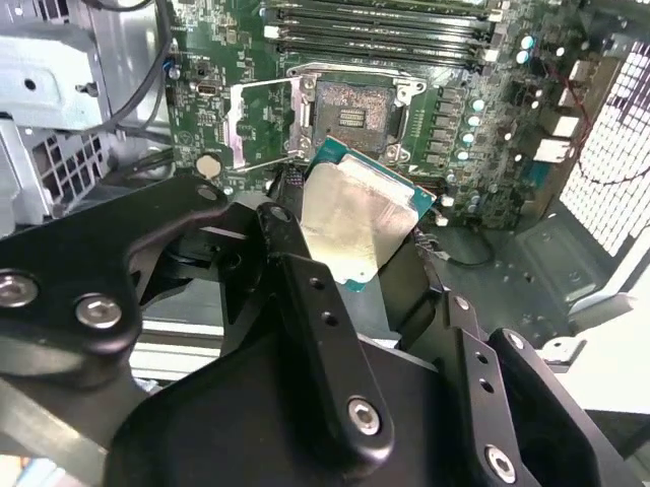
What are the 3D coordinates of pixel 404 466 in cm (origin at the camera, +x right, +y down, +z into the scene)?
(1.3, 3.6, 6.5)

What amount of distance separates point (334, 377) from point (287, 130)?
279 mm

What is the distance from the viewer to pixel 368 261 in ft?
0.51

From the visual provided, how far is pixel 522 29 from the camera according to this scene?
10.77 inches

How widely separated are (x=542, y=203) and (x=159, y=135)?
321mm

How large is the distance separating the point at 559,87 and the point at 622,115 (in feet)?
0.17

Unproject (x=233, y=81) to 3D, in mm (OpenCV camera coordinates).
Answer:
(-67, -119, 298)

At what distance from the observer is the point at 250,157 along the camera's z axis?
333mm

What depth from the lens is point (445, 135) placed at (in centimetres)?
31.3

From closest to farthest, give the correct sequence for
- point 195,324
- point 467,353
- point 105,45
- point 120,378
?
point 120,378, point 467,353, point 195,324, point 105,45

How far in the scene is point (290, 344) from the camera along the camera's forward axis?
7.5cm

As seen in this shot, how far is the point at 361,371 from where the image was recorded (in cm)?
6.9

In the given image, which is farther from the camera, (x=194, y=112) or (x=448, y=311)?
(x=194, y=112)

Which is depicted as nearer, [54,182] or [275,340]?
[275,340]

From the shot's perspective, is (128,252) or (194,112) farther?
(194,112)

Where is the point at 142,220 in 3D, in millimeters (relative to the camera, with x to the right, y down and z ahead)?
(-37, -4, 82)

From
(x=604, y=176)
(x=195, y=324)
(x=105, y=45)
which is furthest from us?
(x=105, y=45)

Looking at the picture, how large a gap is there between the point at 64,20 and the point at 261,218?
10.89 inches

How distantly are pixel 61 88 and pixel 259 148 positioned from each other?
142 millimetres

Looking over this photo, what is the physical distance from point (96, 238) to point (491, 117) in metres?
0.31

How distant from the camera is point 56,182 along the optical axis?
28.0cm

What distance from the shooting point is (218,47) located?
11.21 inches

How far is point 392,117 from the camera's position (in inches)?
12.16
